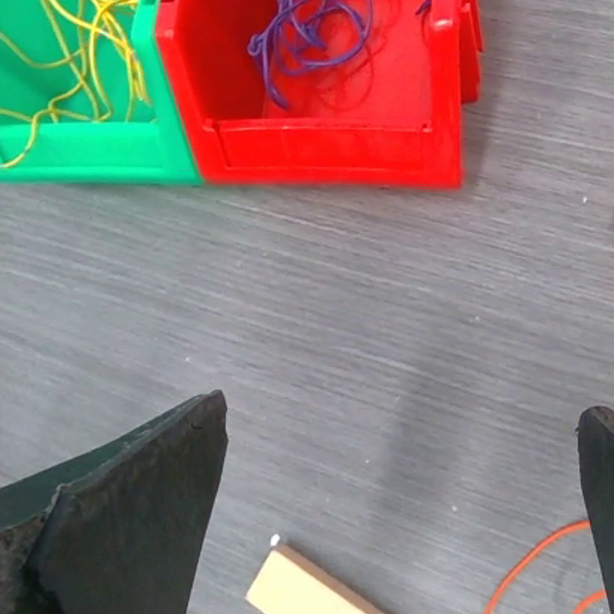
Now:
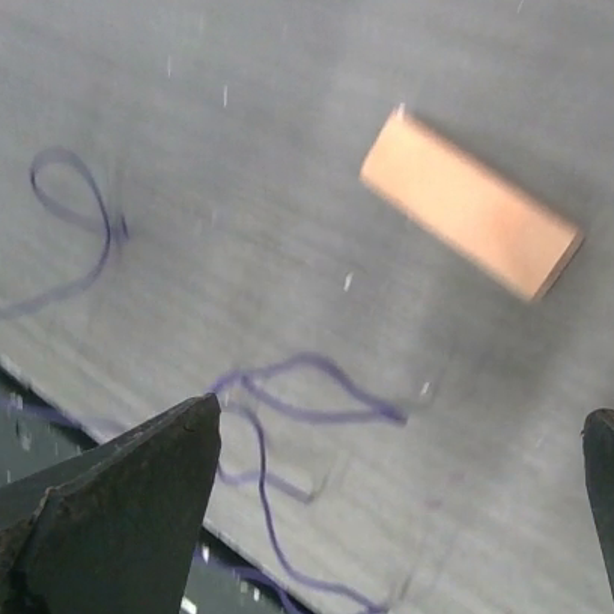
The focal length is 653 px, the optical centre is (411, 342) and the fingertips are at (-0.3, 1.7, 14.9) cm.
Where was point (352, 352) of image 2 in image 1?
out of view
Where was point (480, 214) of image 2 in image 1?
out of view
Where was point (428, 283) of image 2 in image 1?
out of view
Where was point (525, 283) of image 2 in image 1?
out of view
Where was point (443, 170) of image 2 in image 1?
[316, 597]
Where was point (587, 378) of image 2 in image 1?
out of view
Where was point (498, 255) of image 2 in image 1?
out of view
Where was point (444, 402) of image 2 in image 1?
out of view
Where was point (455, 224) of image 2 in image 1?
out of view
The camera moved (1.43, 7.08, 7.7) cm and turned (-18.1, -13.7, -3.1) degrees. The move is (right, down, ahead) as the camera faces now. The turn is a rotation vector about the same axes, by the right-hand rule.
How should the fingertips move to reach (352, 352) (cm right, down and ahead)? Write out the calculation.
Same point in image 1: out of view, so can't triangulate
Depth ~ 24.7 cm
Right of the camera = (x - centre x) * depth / focal length = (352 - 411) * 24.7 / 653 = -2.2 cm
Down from the camera = (y - centre y) * depth / focal length = (352 - 342) * 24.7 / 653 = 0.4 cm
Offset = (right, down, depth) - fingertips = (-2.2, 0.4, 24.7) - (-0.3, 1.7, 14.9) = (-1.9, -1.3, 9.8) cm
Between the fingers? no
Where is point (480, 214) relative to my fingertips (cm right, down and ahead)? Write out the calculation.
Same point in image 1: out of view, so can't triangulate
Depth ~ 20.7 cm
Right of the camera = (x - centre x) * depth / focal length = (480 - 411) * 20.7 / 653 = 2.2 cm
Down from the camera = (y - centre y) * depth / focal length = (214 - 342) * 20.7 / 653 = -4.1 cm
Offset = (right, down, depth) - fingertips = (2.2, -4.1, 20.7) - (-0.3, 1.7, 14.9) = (2.5, -5.8, 5.8) cm
Between the fingers? no
